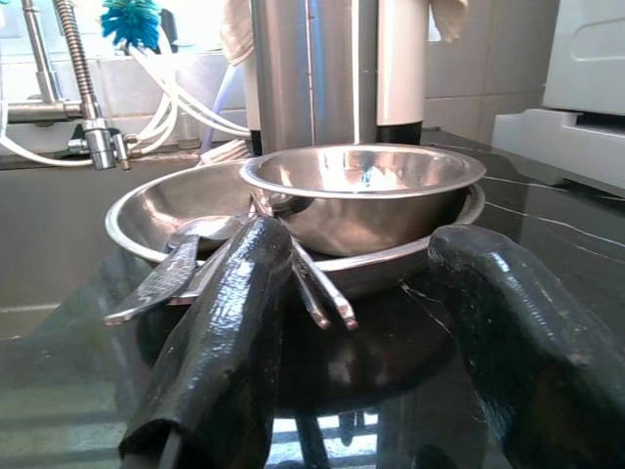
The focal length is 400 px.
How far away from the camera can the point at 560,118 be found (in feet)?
1.411

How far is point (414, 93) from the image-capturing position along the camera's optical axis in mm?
456

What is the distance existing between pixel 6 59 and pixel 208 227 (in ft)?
1.799

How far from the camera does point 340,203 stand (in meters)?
0.172

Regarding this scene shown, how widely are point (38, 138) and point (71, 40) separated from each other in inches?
8.78

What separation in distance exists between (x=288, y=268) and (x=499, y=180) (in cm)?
31.1

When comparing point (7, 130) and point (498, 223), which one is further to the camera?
point (7, 130)

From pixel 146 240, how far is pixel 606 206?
0.996 feet

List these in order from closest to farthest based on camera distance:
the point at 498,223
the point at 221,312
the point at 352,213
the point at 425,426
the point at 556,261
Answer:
the point at 221,312, the point at 425,426, the point at 352,213, the point at 556,261, the point at 498,223

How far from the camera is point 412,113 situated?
1.530 ft

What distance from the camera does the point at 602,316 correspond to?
0.156 meters

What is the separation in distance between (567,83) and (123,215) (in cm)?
45.5

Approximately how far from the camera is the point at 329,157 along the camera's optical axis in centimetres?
26.3

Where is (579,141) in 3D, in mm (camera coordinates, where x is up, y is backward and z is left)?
(87, -399, -273)

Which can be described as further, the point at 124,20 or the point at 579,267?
the point at 124,20

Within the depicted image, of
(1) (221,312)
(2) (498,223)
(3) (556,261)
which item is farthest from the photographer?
(2) (498,223)

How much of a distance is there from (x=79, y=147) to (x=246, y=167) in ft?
0.980

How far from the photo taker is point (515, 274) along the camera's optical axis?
0.215 ft

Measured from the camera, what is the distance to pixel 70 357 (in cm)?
14.4

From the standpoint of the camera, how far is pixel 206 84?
1.844 feet

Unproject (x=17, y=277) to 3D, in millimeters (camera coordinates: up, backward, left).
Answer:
(-78, -586, 445)

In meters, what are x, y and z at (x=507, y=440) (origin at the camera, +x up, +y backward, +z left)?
(-0.037, -0.067, -0.034)

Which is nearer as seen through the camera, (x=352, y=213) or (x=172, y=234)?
(x=352, y=213)
